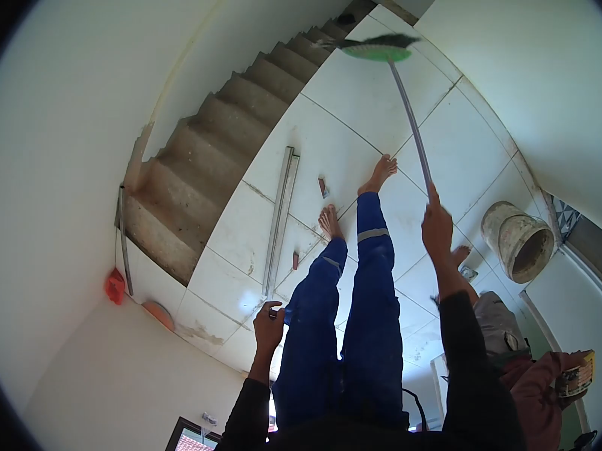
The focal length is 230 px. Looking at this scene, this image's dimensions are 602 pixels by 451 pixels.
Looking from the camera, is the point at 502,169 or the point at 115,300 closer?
the point at 502,169

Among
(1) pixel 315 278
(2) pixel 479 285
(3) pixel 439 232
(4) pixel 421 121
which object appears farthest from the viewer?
(2) pixel 479 285

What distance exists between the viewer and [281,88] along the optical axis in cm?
178.5

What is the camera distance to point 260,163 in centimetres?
106.8

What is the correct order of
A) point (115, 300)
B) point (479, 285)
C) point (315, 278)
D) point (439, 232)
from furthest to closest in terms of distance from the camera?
point (115, 300), point (479, 285), point (315, 278), point (439, 232)

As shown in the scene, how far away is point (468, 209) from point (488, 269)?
0.50 metres

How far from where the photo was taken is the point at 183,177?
5.187 feet

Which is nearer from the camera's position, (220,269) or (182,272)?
(220,269)

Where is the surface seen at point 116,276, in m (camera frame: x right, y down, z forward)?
(-1.917, 0.524, 1.791)

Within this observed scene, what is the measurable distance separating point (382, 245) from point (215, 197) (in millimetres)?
1307

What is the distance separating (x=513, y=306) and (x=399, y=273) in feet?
4.22

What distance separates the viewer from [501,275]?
1115mm

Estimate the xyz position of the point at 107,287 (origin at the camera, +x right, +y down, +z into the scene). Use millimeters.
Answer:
(-2006, 634, 1700)

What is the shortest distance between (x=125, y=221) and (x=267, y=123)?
1.43 meters

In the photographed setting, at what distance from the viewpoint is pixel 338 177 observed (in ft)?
3.39

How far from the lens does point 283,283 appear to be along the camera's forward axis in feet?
4.52

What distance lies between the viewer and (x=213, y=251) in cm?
135.7

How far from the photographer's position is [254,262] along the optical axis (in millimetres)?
1339

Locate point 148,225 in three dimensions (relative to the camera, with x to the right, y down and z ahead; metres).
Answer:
(-1.167, 0.000, 1.484)

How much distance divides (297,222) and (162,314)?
1.84 metres

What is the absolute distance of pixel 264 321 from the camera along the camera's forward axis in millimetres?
525

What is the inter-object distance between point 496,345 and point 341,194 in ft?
3.00

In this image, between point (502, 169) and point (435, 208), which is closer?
point (435, 208)
